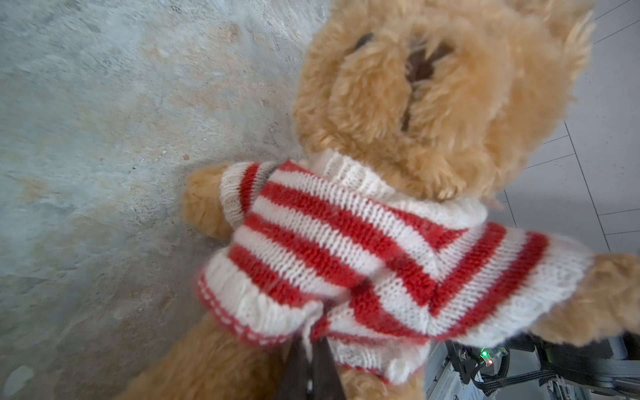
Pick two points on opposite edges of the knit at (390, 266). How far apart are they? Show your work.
True span ≈ 6.6 cm
Opposite edges: (357, 368), (414, 198)
Span in the image = √((414 − 357)² + (368 − 198)²) = 179 px
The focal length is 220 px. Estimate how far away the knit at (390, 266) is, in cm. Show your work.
Distance = focal length × true span / span in the image = 220 × 6.6 / 179 = 8.1 cm
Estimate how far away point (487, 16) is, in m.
0.087
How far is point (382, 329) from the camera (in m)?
0.085
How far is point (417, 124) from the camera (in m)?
0.085
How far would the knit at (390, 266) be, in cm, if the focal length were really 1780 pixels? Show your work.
Distance = focal length × true span / span in the image = 1780 × 6.6 / 179 = 65.6 cm
